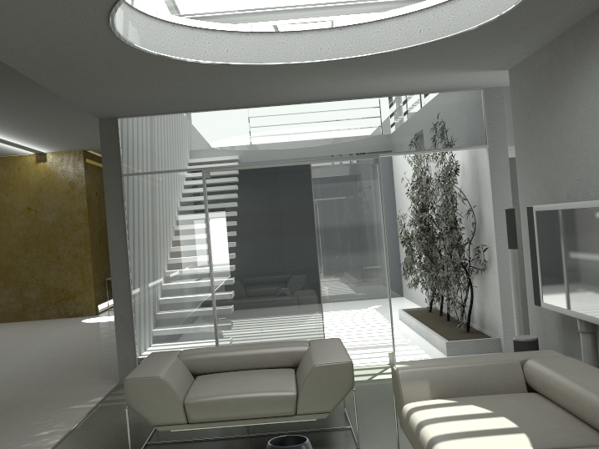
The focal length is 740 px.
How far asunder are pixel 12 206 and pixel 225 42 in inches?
411

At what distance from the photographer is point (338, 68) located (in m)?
5.98

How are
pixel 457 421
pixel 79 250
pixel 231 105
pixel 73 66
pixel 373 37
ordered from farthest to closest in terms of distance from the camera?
pixel 79 250 → pixel 231 105 → pixel 373 37 → pixel 73 66 → pixel 457 421

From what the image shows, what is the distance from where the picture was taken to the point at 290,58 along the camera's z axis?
562 cm

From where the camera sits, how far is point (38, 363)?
9.16m

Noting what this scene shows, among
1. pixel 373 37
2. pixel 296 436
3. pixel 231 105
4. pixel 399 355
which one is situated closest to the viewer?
pixel 296 436

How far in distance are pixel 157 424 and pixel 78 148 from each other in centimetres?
1046

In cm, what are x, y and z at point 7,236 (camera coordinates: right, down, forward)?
(-578, 24, 1448)

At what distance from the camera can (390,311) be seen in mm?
7449

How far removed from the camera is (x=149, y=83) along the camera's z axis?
592cm

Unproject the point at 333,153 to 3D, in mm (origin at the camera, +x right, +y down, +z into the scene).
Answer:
(343, -722, 7501)

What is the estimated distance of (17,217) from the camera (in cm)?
1449

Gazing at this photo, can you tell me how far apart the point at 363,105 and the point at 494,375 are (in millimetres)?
3836

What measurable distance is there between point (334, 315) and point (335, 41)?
2.95 meters

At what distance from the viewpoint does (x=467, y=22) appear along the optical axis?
506 cm

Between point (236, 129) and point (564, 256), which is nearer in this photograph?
point (564, 256)

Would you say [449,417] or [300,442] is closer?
[300,442]

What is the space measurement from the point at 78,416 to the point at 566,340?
4.02 meters

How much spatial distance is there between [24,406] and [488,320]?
15.7 ft

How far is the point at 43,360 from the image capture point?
9.39 meters

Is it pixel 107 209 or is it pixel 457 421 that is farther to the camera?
pixel 107 209

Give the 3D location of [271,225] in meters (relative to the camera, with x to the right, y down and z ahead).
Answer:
(-0.28, 0.01, 7.44)

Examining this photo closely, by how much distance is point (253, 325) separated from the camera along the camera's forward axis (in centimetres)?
743
